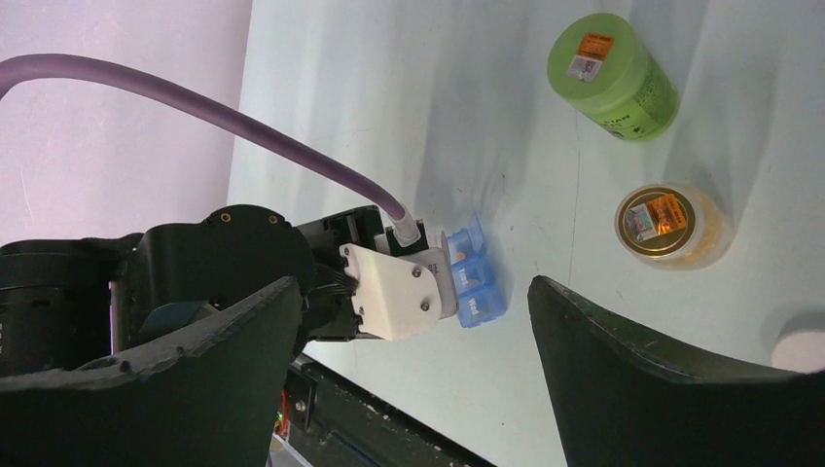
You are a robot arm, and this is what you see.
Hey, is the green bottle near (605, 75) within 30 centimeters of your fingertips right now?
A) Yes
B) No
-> A) Yes
